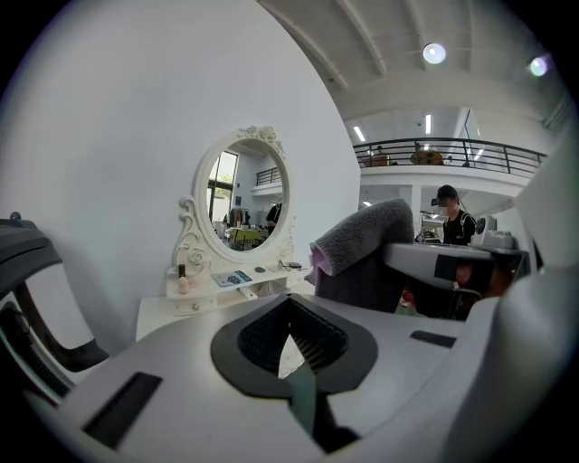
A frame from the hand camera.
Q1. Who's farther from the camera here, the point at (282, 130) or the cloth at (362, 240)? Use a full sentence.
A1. Between the point at (282, 130) and the cloth at (362, 240), the greater distance from the camera belongs to the point at (282, 130).

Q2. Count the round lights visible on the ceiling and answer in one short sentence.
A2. There are two round lights on the ceiling.

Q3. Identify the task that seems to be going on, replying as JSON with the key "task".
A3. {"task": "handling a grey towel"}

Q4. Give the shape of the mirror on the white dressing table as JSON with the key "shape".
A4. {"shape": "oval"}

